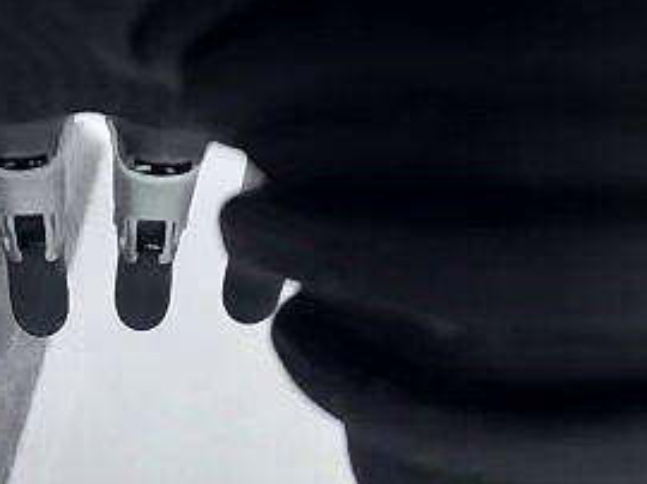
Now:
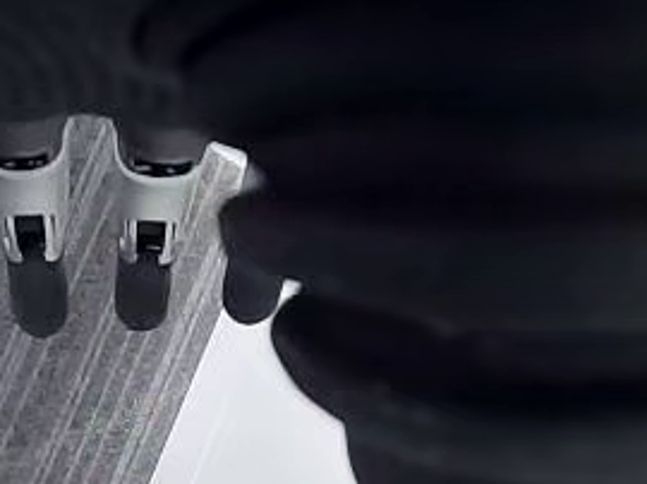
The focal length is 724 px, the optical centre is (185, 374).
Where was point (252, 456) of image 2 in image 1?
[115, 400]
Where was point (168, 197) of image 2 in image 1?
on the gripper
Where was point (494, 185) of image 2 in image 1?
on the gripper
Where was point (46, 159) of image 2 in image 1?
on the gripper
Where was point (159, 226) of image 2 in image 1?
on the gripper
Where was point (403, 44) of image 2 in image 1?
on the gripper
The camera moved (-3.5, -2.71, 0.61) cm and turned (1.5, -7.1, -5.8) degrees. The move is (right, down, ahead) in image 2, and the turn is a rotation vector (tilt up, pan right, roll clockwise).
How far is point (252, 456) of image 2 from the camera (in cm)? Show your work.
Same point in image 1: (115, 400)
Lens distortion: small
With the camera's turn undone = (115, 400) rotated by (-1.5, 7.1, 5.8) degrees = (202, 416)
Disparity in x = 202 − 252 = -50 px
Pixels from centre = 202 − 185 = 17 px
Depth = (focal length × move right − pixels from centre × move ahead) / disparity = (724 × (-3.5) − 17 × 0.61) / (-50) = (-2534 − 10.37) / (-50) = -2544.37 / (-50) = 50.9 cm
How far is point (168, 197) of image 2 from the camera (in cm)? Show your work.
Same point in image 1: it moves with the camera, so can't triangulate
Depth ≈ 15.6 cm
